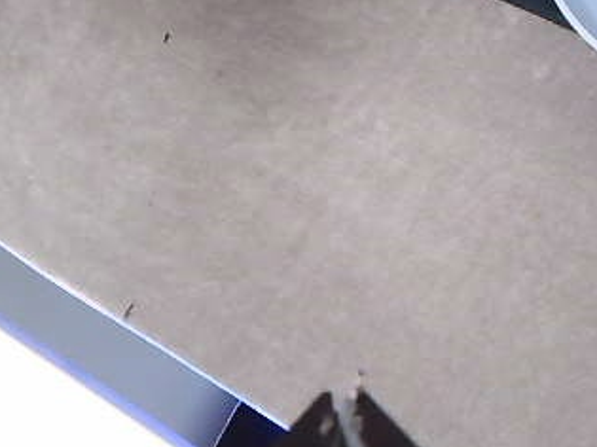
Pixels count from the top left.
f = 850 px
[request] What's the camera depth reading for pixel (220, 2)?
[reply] 49 centimeters.
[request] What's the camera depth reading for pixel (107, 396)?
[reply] 47 centimeters.
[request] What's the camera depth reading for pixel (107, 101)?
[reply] 51 centimeters.
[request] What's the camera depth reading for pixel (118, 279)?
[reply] 48 centimeters.
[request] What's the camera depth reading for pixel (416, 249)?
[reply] 42 centimeters.
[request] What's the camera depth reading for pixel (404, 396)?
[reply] 41 centimeters.
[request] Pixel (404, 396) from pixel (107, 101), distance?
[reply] 25 centimeters.
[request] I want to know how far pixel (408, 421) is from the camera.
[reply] 40 centimeters.
